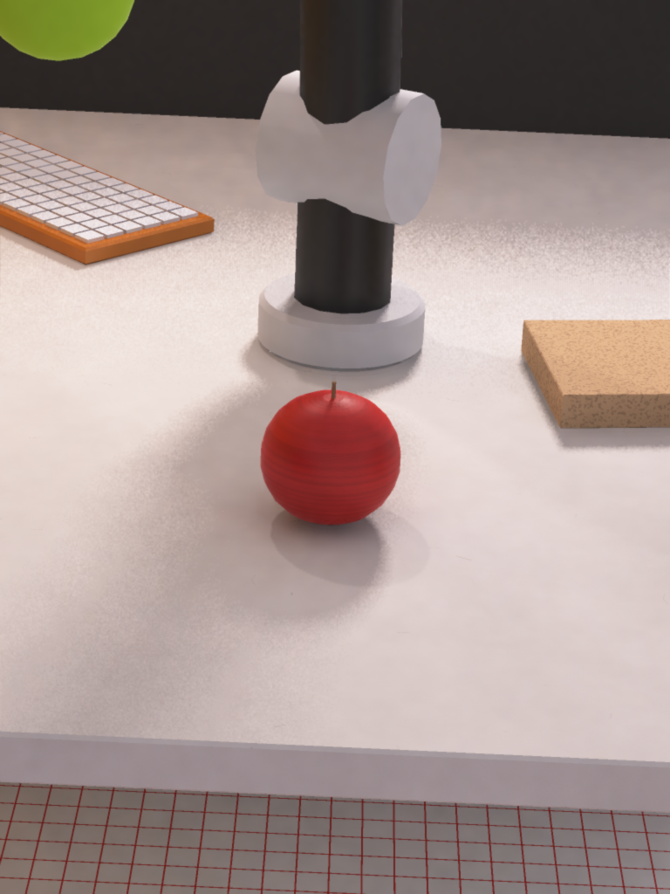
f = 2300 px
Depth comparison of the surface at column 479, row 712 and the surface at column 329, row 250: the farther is the surface at column 329, row 250.
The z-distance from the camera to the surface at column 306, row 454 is 1.3 m.
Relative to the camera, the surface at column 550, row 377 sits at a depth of 1.6 m.
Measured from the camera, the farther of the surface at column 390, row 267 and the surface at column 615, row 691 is the surface at column 390, row 267.
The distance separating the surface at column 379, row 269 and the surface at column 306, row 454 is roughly 0.3 m.
